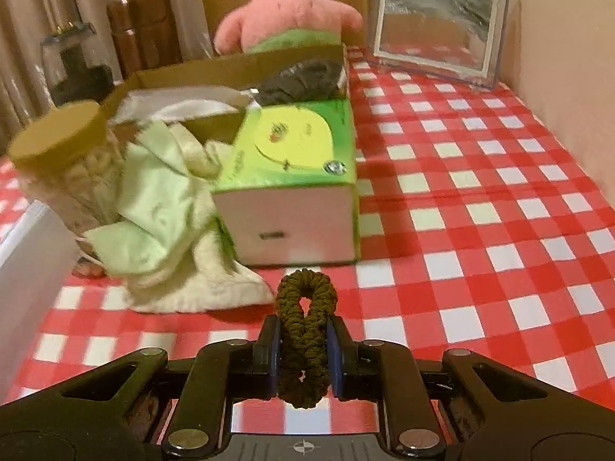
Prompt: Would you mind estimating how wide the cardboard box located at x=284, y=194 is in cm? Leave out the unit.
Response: 9.4

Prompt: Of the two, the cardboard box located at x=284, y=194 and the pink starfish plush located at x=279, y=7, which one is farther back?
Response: pink starfish plush

